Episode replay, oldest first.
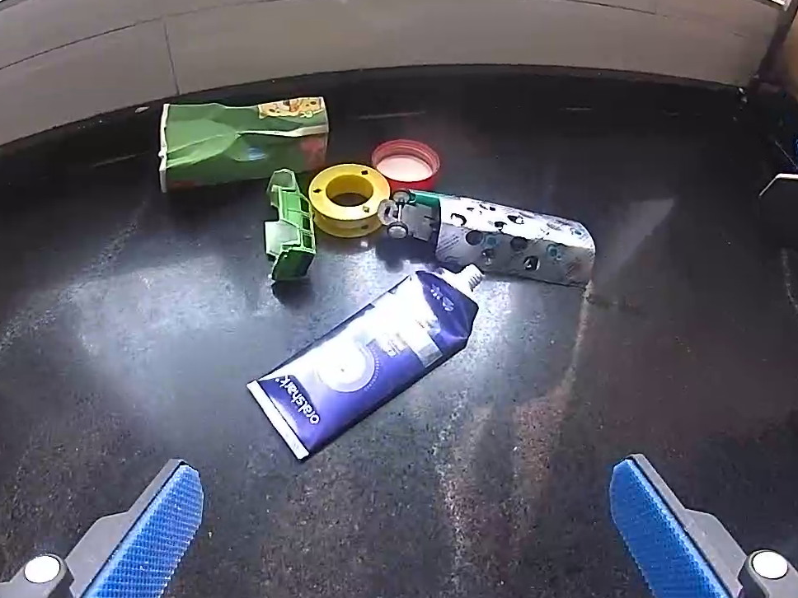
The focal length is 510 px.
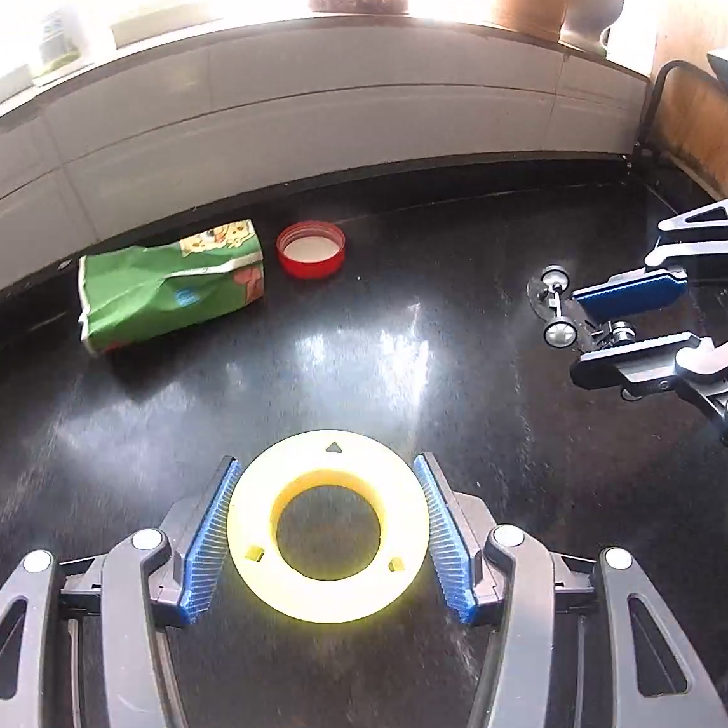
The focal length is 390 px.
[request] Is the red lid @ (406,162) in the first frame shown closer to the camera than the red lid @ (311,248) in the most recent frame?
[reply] No.
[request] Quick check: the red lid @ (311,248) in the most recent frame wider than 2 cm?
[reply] Yes.
